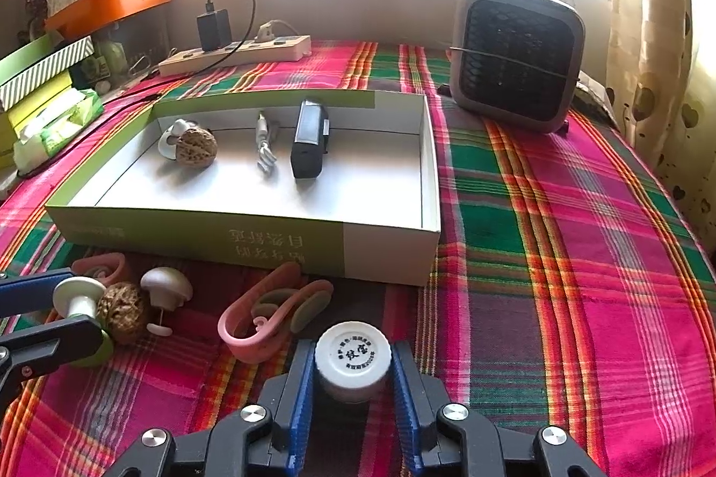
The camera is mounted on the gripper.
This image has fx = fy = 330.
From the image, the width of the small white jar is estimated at 2.6 cm.
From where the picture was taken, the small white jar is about 10.8 cm away.
